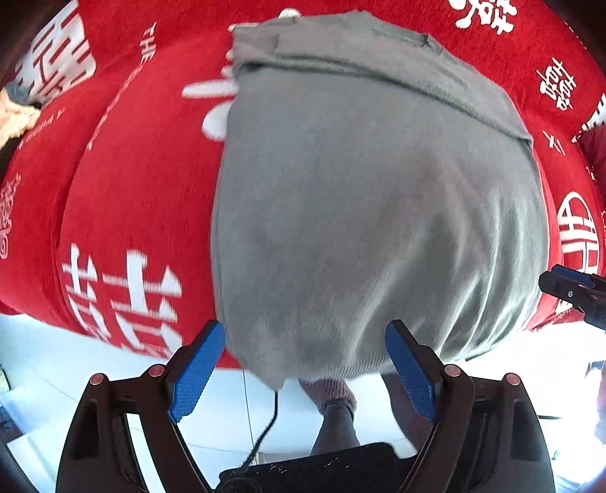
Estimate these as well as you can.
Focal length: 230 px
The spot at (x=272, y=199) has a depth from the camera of 165 mm.
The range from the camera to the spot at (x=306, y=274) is 161 mm.
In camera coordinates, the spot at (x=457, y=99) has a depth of 191 mm.
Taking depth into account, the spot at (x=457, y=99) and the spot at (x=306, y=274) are 281 mm apart.
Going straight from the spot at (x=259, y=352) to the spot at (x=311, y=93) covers 222 mm.
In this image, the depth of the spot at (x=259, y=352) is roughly 174 mm.
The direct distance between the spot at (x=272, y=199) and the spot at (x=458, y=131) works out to 203 mm.
